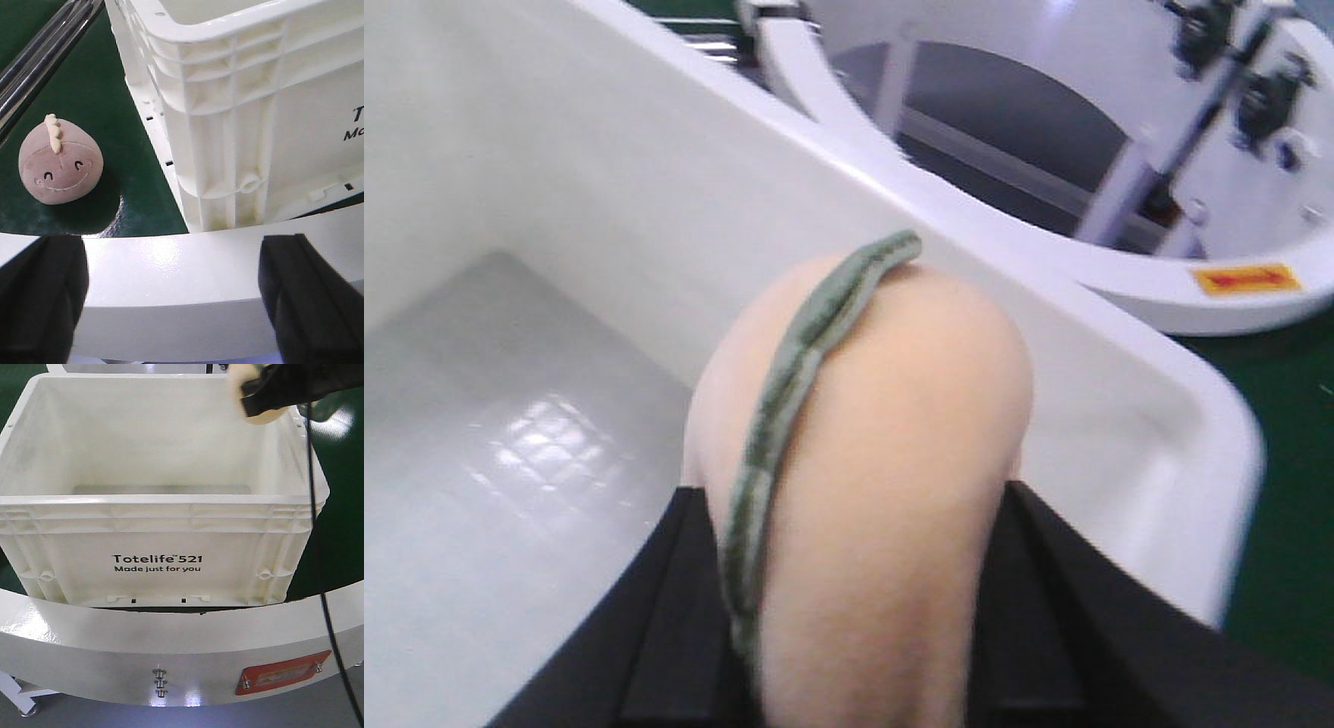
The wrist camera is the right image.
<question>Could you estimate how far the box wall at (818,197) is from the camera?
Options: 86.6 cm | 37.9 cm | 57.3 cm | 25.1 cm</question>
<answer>25.1 cm</answer>
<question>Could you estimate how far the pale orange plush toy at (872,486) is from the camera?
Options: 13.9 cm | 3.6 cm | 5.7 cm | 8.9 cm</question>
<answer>8.9 cm</answer>
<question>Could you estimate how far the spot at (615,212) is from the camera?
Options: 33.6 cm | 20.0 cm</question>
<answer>33.6 cm</answer>
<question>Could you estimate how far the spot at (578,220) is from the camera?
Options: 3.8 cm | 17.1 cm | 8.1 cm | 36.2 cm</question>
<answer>36.2 cm</answer>
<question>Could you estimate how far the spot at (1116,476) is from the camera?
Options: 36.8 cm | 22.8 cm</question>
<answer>22.8 cm</answer>
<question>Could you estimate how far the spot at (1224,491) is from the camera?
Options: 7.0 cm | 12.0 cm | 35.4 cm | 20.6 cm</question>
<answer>20.6 cm</answer>
